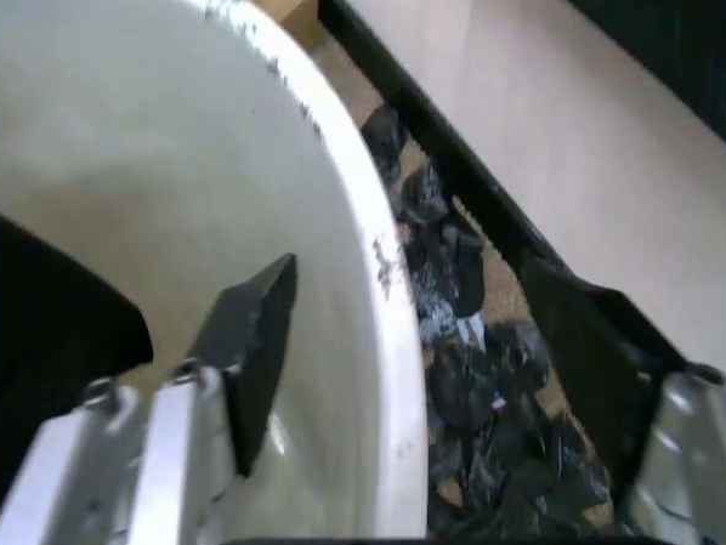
Is it point (498, 363) or point (140, 153) that's closer to the camera? Use a full sentence.

Comparing point (498, 363) and point (140, 153), the smaller distance from the camera belongs to point (140, 153).

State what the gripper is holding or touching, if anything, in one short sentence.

The gripper doesn't appear to be holding anything, though the rim of a pale container lies between its fingers.

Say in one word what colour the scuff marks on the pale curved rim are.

Black

For point (527, 210) and point (724, 114), whose distance to the camera is larger? Use a full sentence.

As for point (527, 210) and point (724, 114), the farther away is point (527, 210).

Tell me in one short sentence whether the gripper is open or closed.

The gripper is open.

need distance point (140, 153) to the spot at (165, 199)
No need to be exact. Use a full sentence.

The distance separating point (140, 153) and the spot at (165, 199) is roughly 2 centimeters.

Tell which is farther away: the spot at (165, 199) or point (231, 60). Use a full sentence.

Of the spot at (165, 199) and point (231, 60), the camera is farther from the spot at (165, 199).

